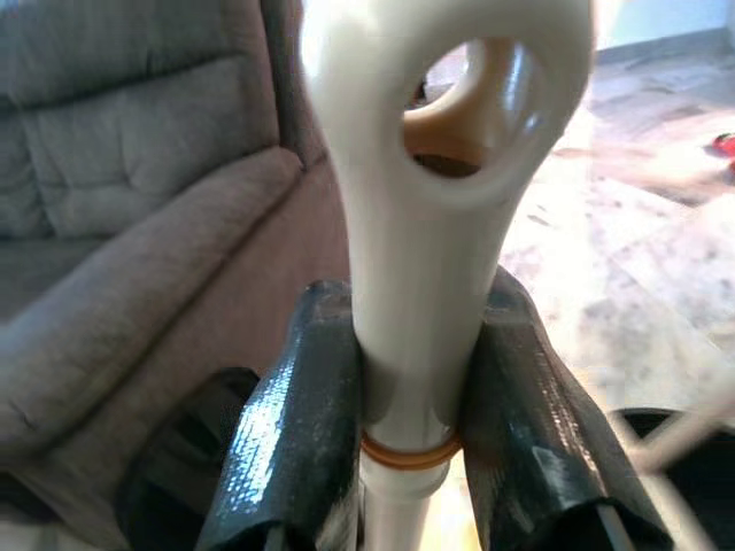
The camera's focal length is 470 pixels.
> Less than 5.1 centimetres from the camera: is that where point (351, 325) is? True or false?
false
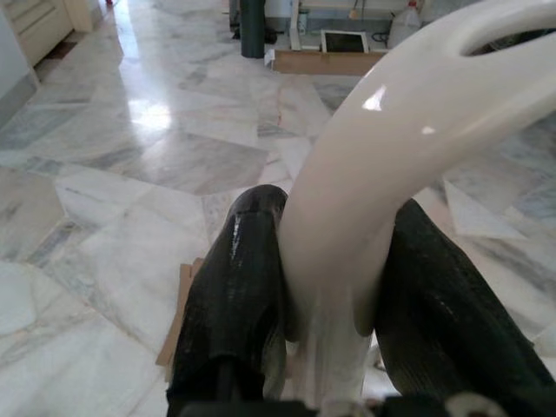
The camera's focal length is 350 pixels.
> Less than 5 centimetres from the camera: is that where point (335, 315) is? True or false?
false
